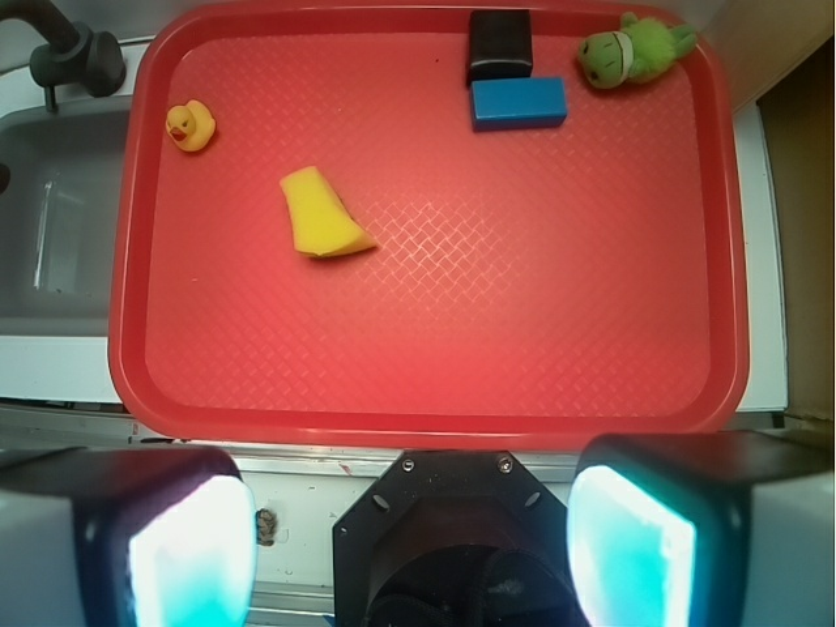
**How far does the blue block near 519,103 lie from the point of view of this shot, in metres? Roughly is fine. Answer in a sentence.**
The camera sees the blue block near 519,103 at a depth of 0.28 m.

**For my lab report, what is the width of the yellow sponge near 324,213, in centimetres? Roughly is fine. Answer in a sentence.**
The width of the yellow sponge near 324,213 is 4 cm.

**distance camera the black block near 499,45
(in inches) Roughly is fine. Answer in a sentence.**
The black block near 499,45 sits 11 in from the camera.

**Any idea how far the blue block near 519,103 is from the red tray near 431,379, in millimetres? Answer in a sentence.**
The distance of the blue block near 519,103 from the red tray near 431,379 is about 190 mm.

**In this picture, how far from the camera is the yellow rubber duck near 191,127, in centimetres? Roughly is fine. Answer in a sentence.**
In camera coordinates, the yellow rubber duck near 191,127 has a depth of 28 cm.

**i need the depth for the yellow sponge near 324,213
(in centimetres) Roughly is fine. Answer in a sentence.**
The yellow sponge near 324,213 lies at roughly 26 cm from the camera.

